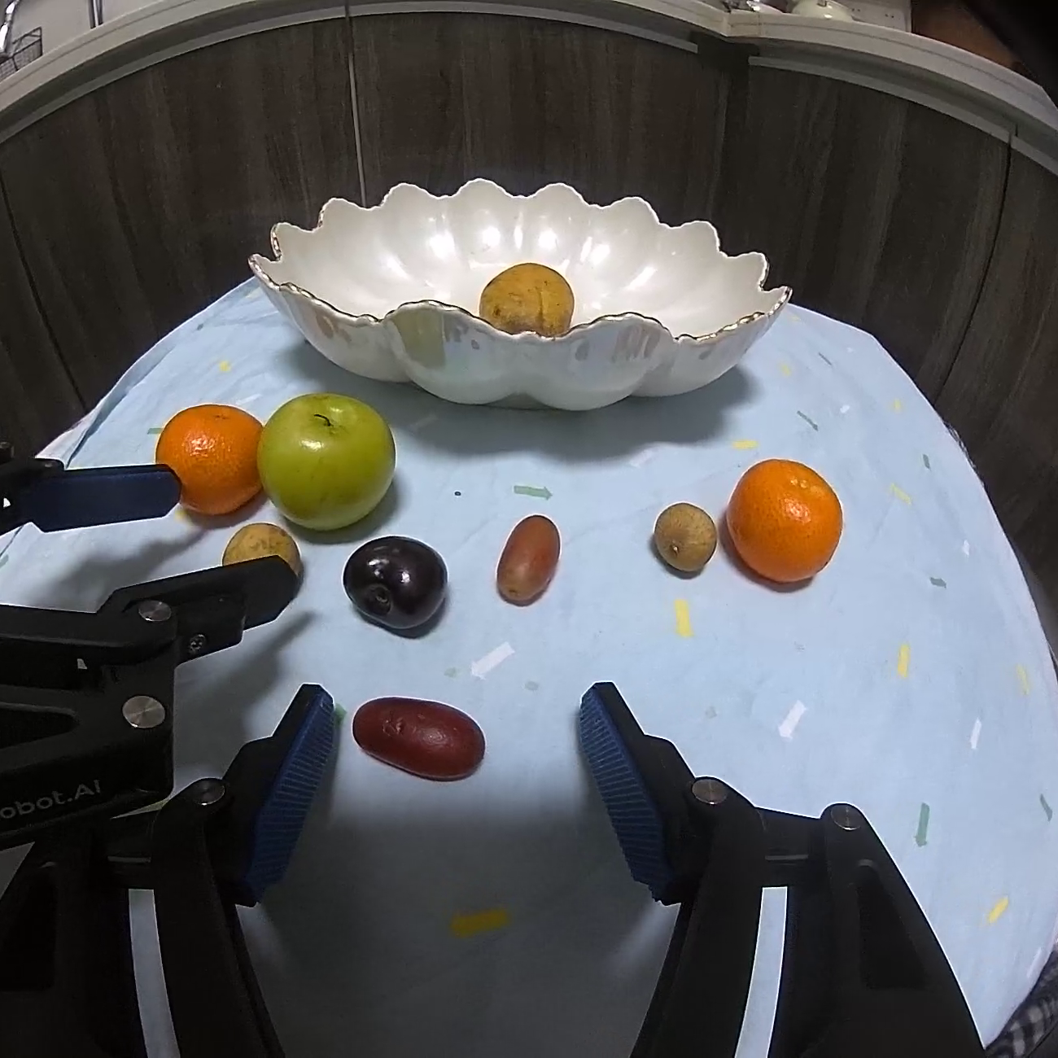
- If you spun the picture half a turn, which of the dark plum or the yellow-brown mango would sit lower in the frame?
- The yellow-brown mango.
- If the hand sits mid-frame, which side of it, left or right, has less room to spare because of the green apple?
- Left.
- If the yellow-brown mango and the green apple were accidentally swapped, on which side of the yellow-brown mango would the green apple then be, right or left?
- Right.
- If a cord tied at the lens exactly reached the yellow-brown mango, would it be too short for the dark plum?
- No.
